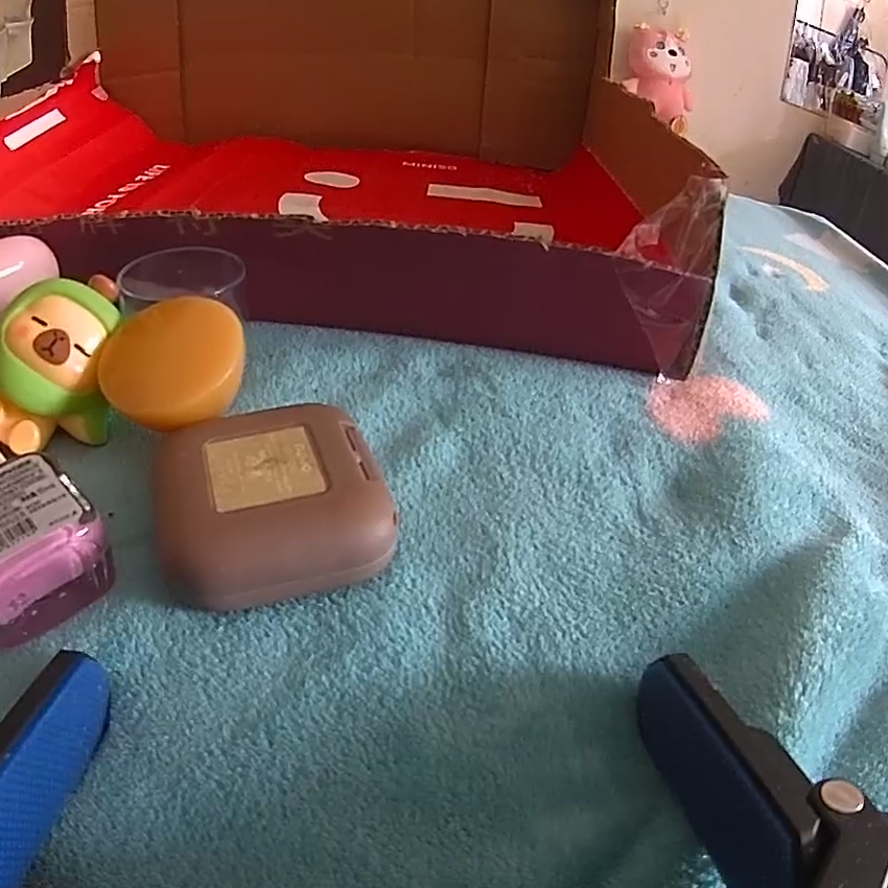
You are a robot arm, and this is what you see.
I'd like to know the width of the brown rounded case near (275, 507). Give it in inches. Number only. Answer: 1.8
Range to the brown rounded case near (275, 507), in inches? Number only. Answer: 4.9
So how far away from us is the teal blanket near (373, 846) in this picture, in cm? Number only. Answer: 8.9
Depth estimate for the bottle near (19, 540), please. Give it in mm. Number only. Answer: 111
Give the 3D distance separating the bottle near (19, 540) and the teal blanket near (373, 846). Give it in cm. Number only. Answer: 8.5
